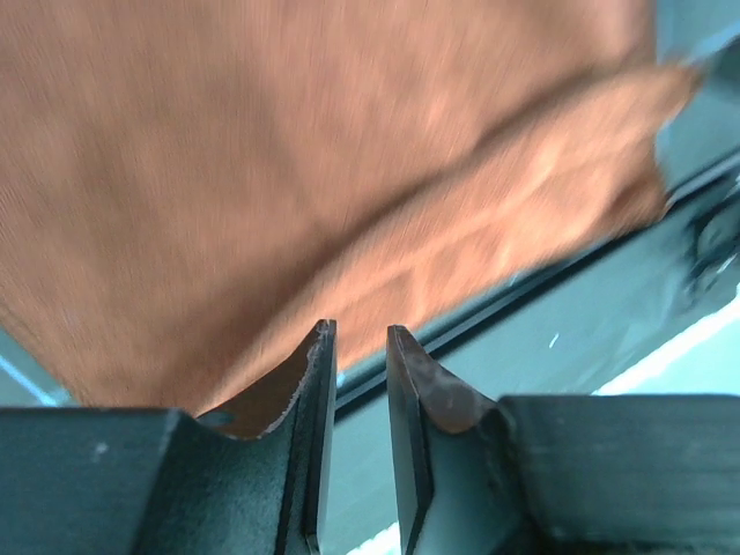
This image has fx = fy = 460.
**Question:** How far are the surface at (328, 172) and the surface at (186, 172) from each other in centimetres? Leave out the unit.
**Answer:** 5.3

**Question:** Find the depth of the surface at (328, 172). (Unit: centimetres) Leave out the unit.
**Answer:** 18.3

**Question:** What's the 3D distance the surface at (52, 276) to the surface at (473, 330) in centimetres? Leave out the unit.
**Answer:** 19.6

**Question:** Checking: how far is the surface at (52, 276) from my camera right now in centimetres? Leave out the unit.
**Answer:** 16.1

